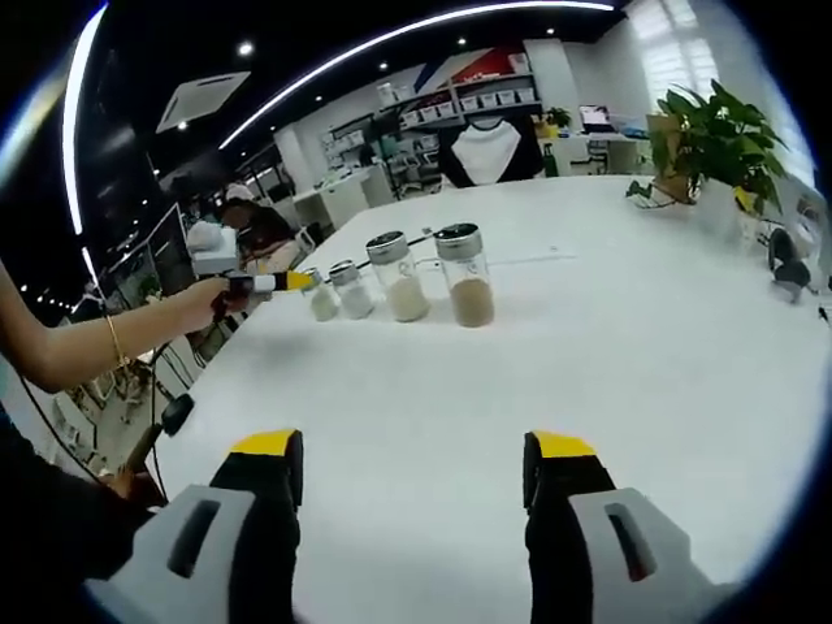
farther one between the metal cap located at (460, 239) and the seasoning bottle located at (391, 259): seasoning bottle
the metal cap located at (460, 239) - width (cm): 5.1
